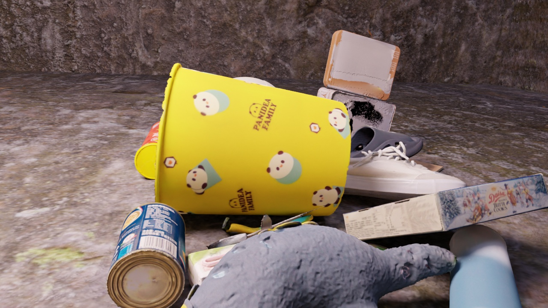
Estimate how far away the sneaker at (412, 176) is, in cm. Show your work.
Edges: (345, 193), (465, 185)
True size across the view: about 20.9 cm
Apparent size = sqrt((465 - 345)^2 + (193 - 185)^2) = 120 px
Focal length: about 390 px
Distance = focal length * true size / apparent size = 390 * 20.9 / 120 = 67.9 cm
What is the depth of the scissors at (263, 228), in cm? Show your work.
Edges: (213, 248), (321, 206)
True size across the view: about 13.8 cm
Apparent size = sqrt((321 - 213)^2 + (248 - 206)^2) = 116 px
Distance = focal length * true size / apparent size = 390 * 13.8 / 116 = 46.4 cm
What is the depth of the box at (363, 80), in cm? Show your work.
Edges: (352, 32), (352, 134)
True size across the view: about 23.8 cm
Apparent size = 134 - 32 = 102 px
Distance = focal length * true size / apparent size = 390 * 23.8 / 102 = 91.0 cm
